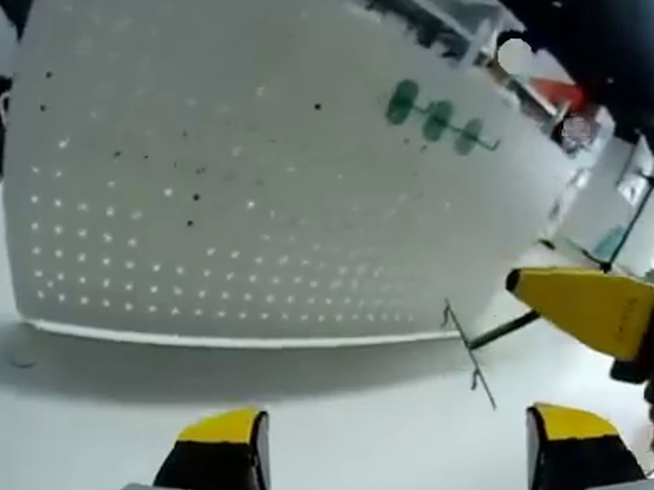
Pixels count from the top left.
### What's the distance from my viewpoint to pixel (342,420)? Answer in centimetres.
approximately 36.9 cm

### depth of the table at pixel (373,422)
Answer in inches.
approximately 15.0 in

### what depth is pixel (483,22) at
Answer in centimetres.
approximately 223.4 cm

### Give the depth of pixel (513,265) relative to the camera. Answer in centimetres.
approximately 56.2 cm

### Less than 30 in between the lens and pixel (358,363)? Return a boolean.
true

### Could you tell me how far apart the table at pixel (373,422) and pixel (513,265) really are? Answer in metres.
approximately 0.372 m

